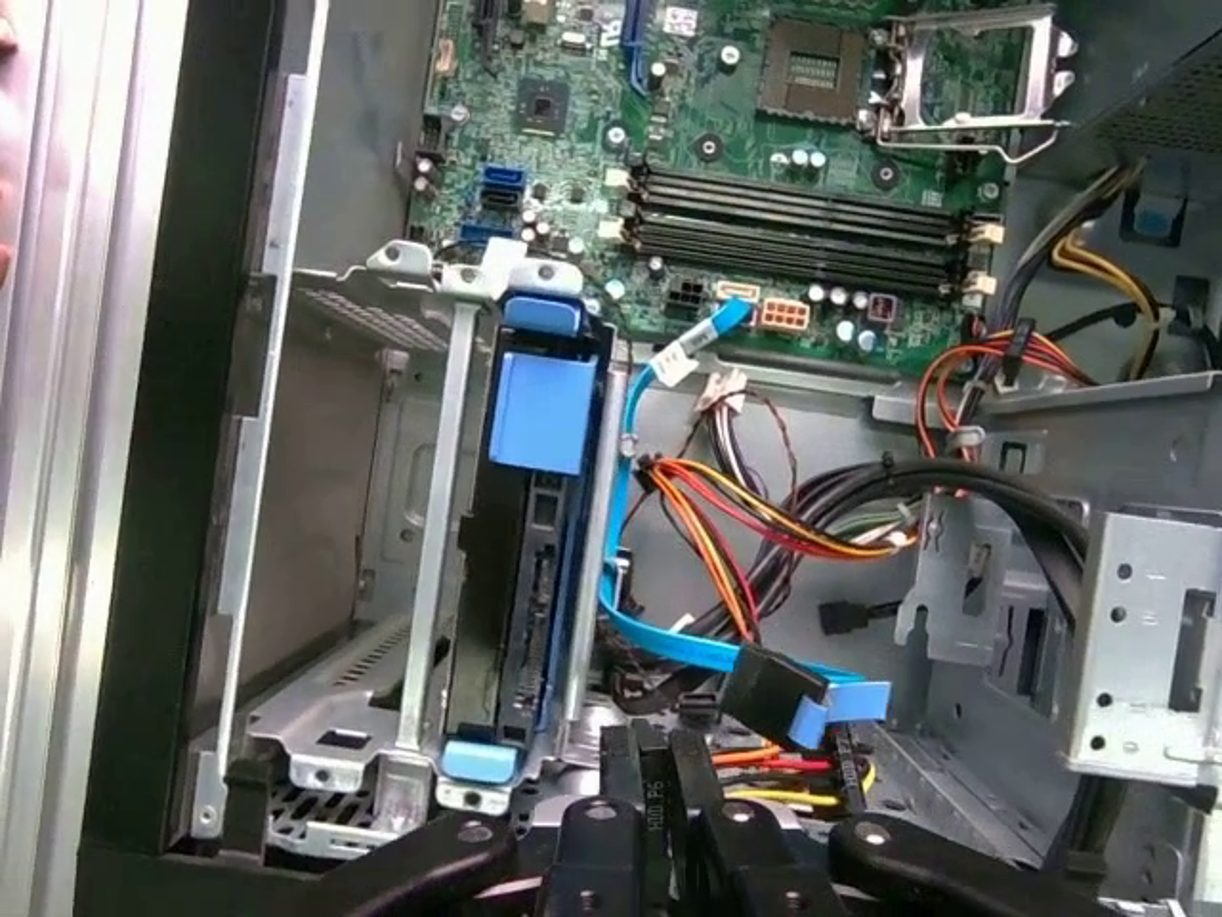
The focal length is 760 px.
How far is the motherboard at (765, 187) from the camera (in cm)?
31.4
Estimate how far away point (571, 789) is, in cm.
20.4
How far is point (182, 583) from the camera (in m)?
0.161
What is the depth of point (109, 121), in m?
0.334
